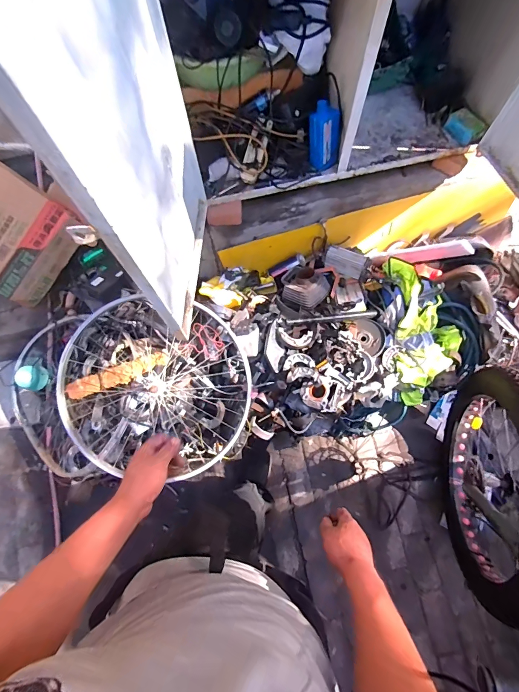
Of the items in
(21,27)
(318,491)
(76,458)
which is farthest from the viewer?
(318,491)

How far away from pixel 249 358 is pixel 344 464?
2.362 feet

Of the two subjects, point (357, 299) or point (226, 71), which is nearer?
point (226, 71)

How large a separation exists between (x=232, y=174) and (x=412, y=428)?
4.250 ft

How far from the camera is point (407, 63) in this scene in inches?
44.84

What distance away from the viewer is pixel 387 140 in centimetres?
118.1

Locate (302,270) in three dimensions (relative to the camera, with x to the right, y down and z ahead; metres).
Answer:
(0.157, -0.272, 1.231)

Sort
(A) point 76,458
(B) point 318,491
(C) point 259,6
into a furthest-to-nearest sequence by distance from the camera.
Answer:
1. (B) point 318,491
2. (A) point 76,458
3. (C) point 259,6

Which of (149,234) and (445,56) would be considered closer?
(149,234)

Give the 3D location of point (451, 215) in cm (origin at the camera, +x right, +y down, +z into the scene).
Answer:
(77.8, -52.7, 137.5)

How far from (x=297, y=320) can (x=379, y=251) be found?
0.610 m

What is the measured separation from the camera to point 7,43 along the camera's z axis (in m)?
0.291

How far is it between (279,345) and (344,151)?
63.3 centimetres

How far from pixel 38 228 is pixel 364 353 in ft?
4.183

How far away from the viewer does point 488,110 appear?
3.600 ft

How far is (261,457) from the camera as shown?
147.0cm

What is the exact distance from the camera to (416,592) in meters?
1.367

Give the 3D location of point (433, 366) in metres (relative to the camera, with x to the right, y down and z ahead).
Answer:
(0.606, 0.070, 1.180)

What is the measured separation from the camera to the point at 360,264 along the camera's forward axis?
125.2 centimetres

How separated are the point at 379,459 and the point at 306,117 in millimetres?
1330

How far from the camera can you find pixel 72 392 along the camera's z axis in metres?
1.091

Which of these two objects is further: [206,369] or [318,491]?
[318,491]

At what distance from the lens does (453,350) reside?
1.203m
